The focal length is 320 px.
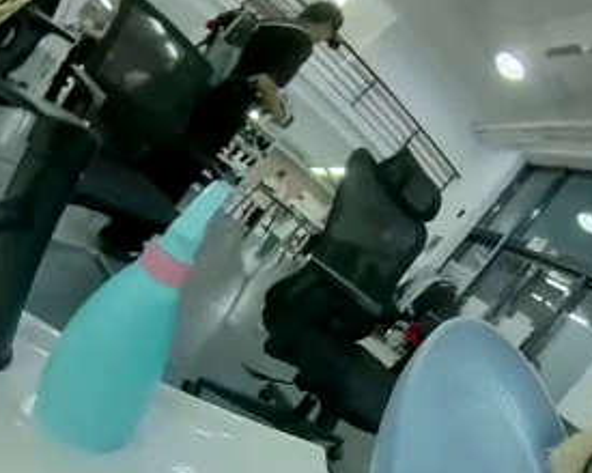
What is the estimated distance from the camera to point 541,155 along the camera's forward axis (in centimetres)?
456.3

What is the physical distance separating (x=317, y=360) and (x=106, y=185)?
2.510 ft

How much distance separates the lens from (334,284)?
2.304 ft

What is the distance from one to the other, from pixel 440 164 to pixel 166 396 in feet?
21.166

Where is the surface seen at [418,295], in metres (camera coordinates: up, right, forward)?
(-0.819, 1.765, 4.462)

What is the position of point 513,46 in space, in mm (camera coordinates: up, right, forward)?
(3259, 3172, 4382)

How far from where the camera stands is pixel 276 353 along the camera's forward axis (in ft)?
2.575

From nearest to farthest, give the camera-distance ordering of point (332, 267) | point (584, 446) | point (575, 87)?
point (584, 446)
point (332, 267)
point (575, 87)

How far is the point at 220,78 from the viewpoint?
59.13 inches

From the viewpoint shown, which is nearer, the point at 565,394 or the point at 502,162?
the point at 565,394

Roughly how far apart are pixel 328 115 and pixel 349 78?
769mm

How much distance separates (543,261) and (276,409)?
4.249 metres

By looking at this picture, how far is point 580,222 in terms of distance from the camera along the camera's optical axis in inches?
137.69

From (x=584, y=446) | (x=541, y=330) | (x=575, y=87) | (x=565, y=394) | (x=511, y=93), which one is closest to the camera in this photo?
(x=584, y=446)

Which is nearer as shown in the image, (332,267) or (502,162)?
(332,267)

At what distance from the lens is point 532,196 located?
4512 mm

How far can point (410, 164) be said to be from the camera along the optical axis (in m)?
1.133

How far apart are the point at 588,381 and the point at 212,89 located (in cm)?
370.6

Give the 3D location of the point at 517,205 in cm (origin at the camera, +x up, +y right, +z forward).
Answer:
(69.3, 354.6, 467.7)

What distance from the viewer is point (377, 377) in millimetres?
917

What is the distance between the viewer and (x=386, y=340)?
4483 mm

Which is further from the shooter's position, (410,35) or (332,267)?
(410,35)

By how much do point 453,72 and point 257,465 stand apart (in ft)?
22.468
